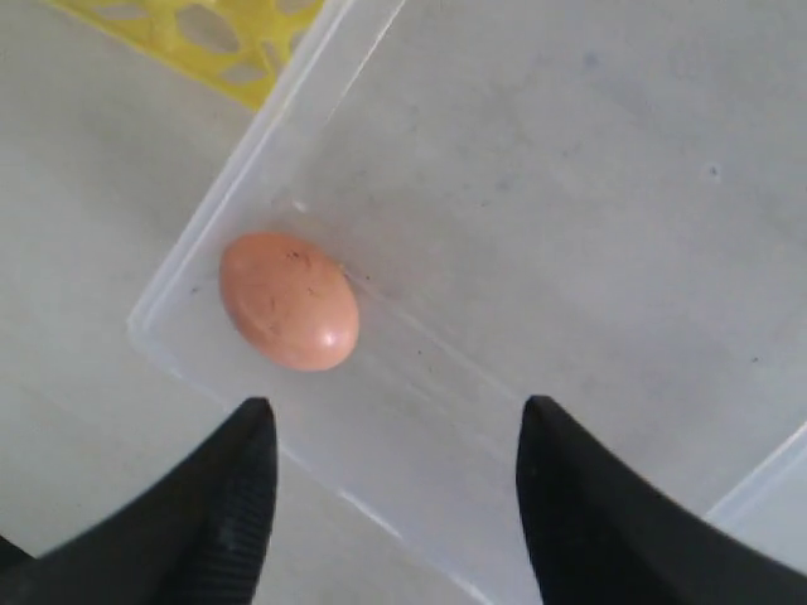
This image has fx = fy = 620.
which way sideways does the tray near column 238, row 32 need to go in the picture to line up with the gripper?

right

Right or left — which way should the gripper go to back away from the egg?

right

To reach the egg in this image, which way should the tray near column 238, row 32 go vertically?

down

